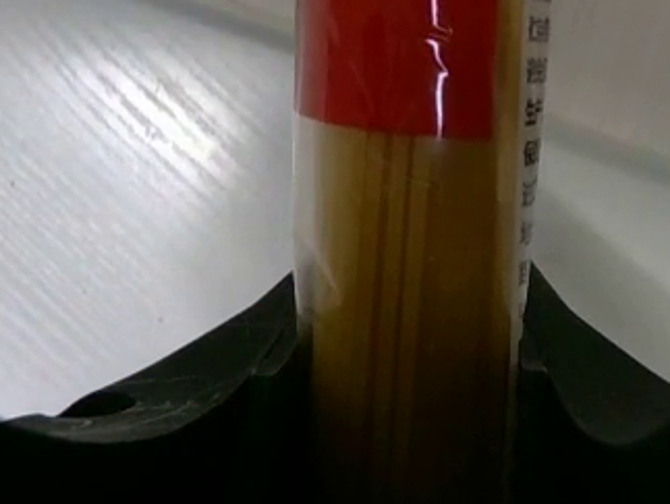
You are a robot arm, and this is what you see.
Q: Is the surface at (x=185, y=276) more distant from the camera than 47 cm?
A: no
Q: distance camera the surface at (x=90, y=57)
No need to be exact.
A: Depth: 0.25 m.
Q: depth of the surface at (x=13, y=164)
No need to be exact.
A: It's 0.25 m away.
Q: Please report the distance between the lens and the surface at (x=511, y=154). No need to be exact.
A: It's roughly 0.09 m from the lens.
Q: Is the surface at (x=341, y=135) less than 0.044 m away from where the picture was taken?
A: no
